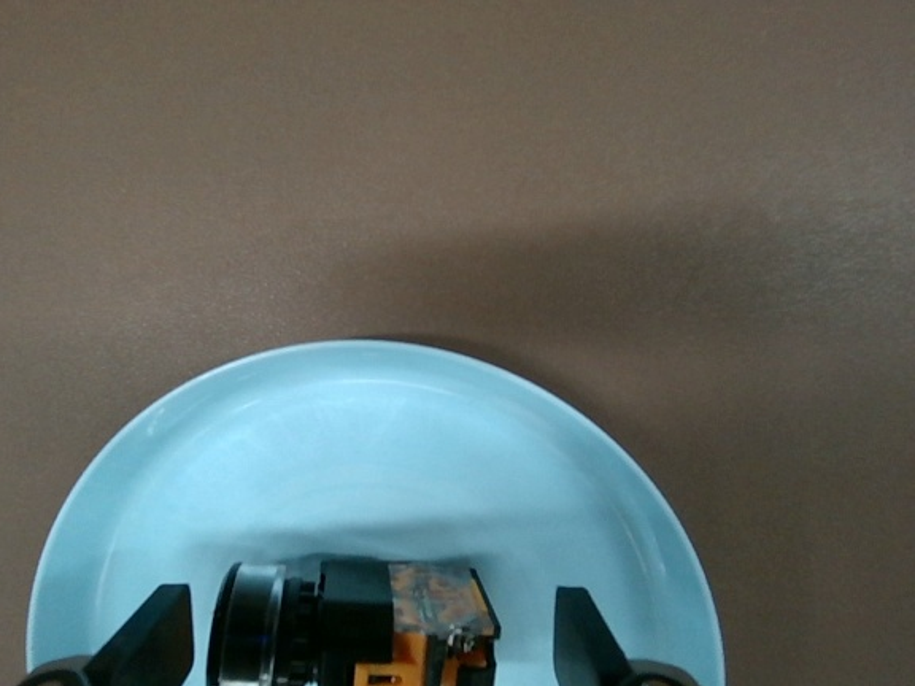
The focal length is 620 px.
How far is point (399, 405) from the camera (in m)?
0.157
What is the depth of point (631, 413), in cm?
16.5
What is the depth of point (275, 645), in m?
0.142
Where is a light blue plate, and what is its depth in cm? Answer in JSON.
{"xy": [362, 448], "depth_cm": 16.1}
